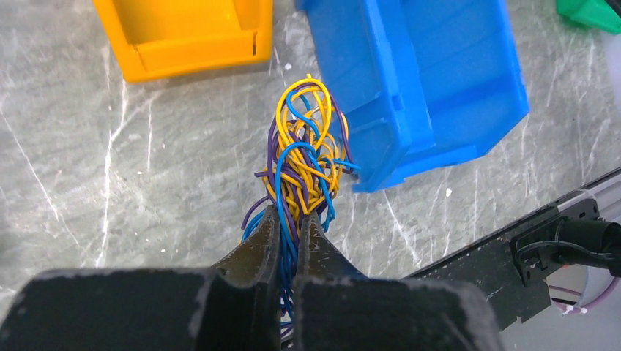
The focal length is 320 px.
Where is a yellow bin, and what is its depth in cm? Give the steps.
Location: (173, 47)
Edges: (110, 41), (271, 41)
Apparent span = 271 − 110 = 161 px
Physical span ≈ 11.8 cm
Depth = focal length × physical span / apparent span = 320 × 11.8 / 161 = 23.5 cm
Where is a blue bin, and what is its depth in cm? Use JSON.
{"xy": [417, 58], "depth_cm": 37.6}
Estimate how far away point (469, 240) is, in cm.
40.0
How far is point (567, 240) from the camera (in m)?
0.424
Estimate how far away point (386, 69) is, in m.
0.228
